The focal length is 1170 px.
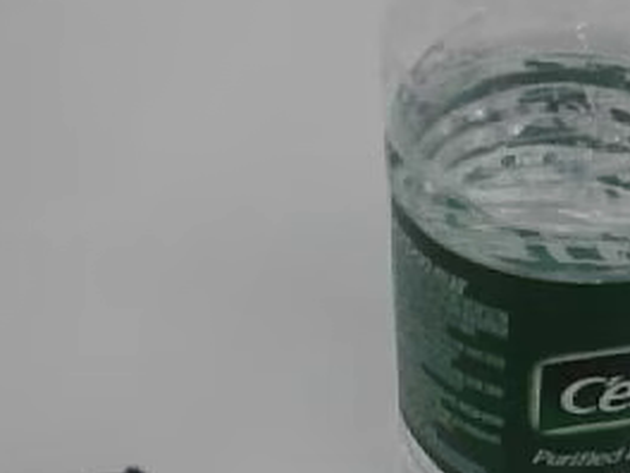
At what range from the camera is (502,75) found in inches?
6.46

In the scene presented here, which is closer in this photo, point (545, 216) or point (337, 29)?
point (545, 216)

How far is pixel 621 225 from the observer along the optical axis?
165 mm

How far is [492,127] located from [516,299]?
2.6cm

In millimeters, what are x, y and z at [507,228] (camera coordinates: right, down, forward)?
(28, -1, 169)

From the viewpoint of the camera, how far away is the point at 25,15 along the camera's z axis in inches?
16.70

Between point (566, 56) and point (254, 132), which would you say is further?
point (254, 132)

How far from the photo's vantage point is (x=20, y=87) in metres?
0.385

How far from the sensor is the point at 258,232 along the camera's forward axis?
1.038 ft

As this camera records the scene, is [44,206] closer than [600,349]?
No

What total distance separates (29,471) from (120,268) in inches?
2.66

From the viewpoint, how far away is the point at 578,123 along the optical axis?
162 mm

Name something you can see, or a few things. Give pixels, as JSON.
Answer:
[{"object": "water bottle", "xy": [569, 290]}]

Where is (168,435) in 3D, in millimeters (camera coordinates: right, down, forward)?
(-32, 44, 262)

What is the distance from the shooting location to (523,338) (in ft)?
0.581

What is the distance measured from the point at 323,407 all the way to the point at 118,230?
89mm

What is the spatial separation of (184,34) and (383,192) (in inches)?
4.54

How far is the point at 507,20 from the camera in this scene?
0.164 meters
